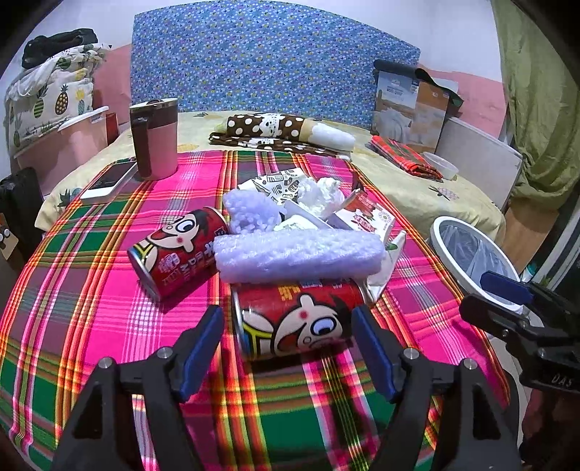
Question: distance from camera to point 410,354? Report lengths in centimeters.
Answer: 6.9cm

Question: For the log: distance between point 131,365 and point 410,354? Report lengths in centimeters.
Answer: 10.9cm

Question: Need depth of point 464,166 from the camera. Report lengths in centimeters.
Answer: 95.7cm

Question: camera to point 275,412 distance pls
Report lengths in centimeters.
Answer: 11.7cm

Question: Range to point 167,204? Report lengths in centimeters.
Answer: 26.9cm

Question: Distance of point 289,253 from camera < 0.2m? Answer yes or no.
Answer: yes

